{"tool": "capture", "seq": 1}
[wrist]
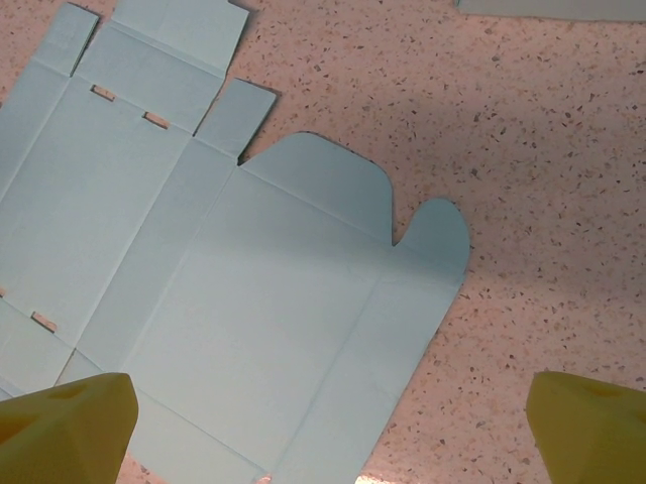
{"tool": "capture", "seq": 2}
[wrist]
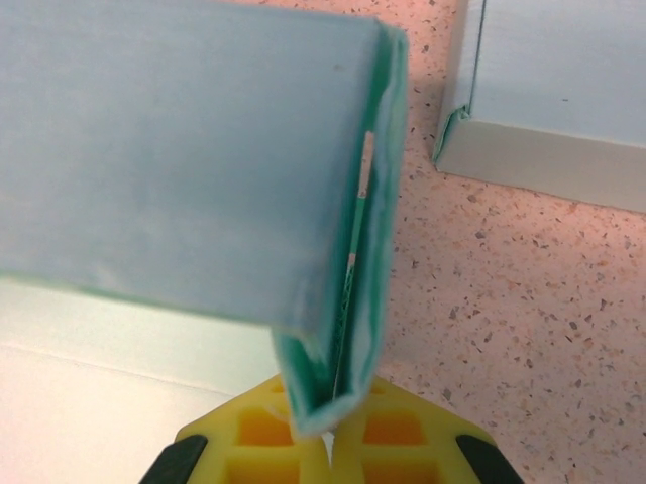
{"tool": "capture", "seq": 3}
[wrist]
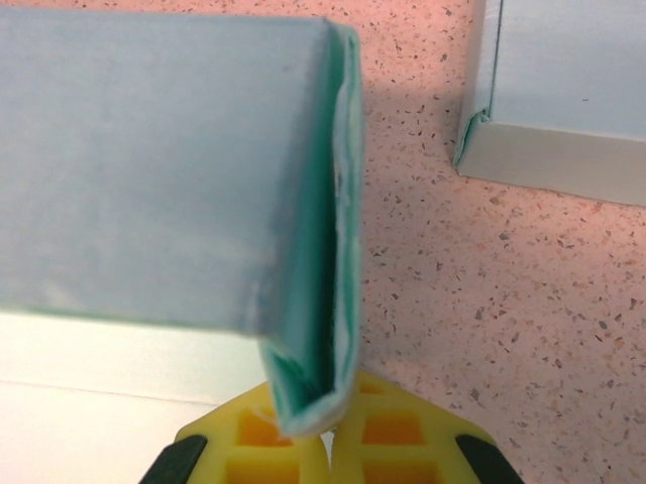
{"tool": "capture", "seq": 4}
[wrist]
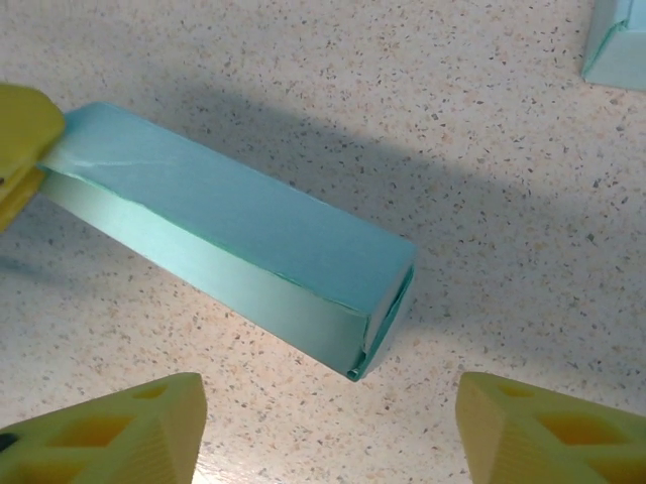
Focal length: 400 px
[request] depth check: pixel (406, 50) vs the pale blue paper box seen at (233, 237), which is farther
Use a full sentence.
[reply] Depth comparison of pixel (406, 50) and the pale blue paper box seen at (233, 237): the farther is pixel (406, 50).
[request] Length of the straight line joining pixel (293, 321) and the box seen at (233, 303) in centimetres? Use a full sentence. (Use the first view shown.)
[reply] The box seen at (233, 303) lies at a distance from pixel (293, 321) of about 3.7 cm.
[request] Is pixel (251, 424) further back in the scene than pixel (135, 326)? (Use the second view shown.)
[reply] no
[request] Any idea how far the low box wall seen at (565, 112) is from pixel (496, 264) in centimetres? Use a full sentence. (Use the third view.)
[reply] Measured in 3D, the distance from the low box wall seen at (565, 112) to pixel (496, 264) is 6.4 cm.
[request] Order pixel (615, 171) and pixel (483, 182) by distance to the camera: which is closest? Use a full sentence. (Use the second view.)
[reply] Of pixel (483, 182) and pixel (615, 171), the one nearer the lens is pixel (615, 171).
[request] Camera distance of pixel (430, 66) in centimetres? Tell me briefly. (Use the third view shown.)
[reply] The camera sees pixel (430, 66) at a depth of 20.5 cm.
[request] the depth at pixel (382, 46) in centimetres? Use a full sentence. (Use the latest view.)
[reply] The estimated depth of pixel (382, 46) from the camera is 26.5 cm.
